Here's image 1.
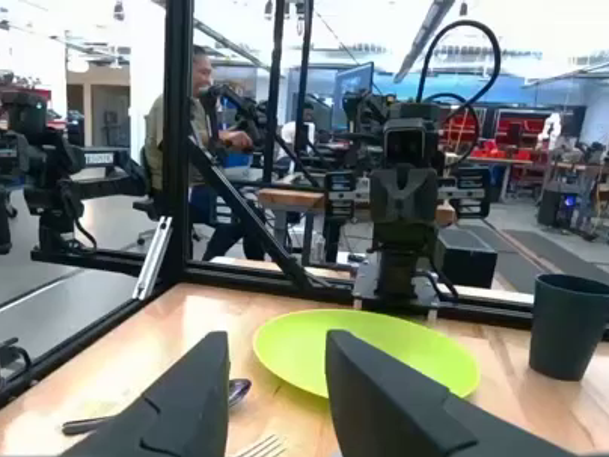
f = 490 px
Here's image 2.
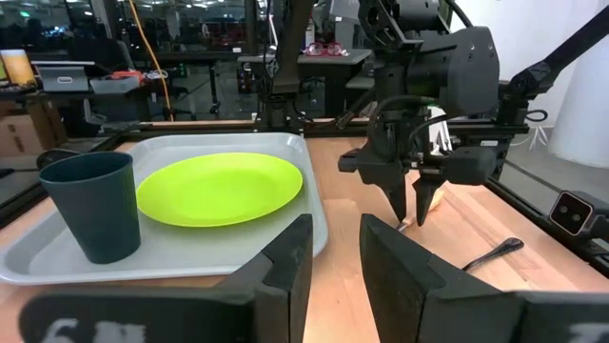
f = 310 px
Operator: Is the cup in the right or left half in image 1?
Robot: right
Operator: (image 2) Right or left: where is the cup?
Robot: left
